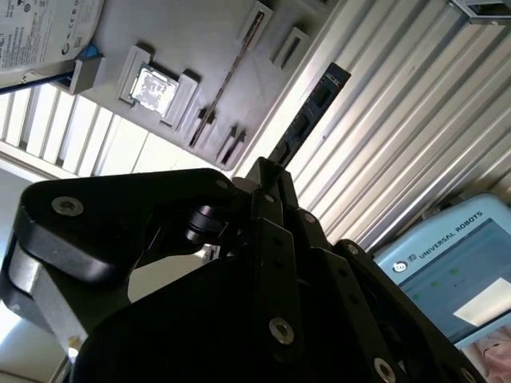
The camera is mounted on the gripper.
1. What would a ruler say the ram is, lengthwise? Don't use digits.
five centimetres
